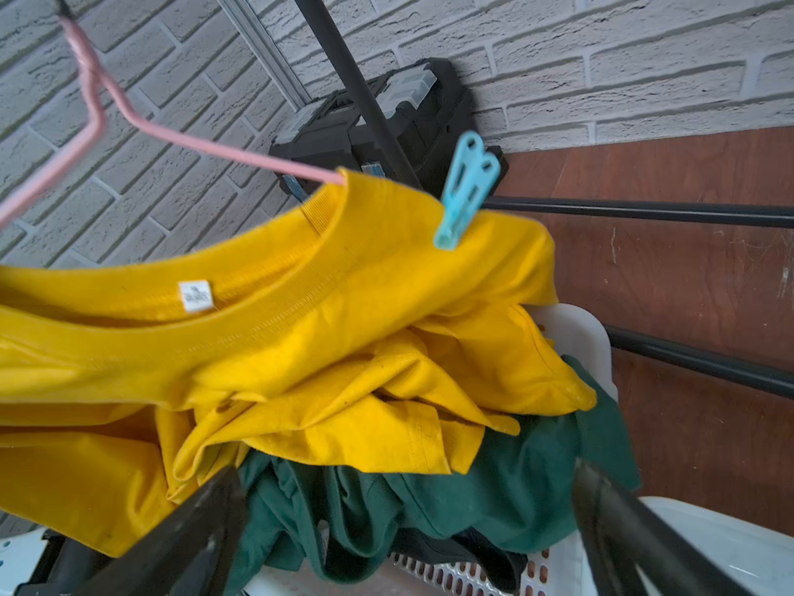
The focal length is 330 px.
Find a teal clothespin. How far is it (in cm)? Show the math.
Pixel: (468, 170)
Edge pixels: (444, 186), (485, 198)
Apparent size = sqrt((485 - 444)**2 + (198 - 186)**2) = 43 px
Actual size ~ 2.3 cm
Depth = focal length * actual size / apparent size = 330 * 2.3 / 43 = 17.7 cm
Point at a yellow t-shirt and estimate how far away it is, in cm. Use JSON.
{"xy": [365, 348], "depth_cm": 22.0}
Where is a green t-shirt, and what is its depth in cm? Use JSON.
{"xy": [508, 499], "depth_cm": 21.8}
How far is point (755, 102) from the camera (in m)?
0.40
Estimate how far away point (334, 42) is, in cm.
32.8
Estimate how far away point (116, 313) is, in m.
0.17
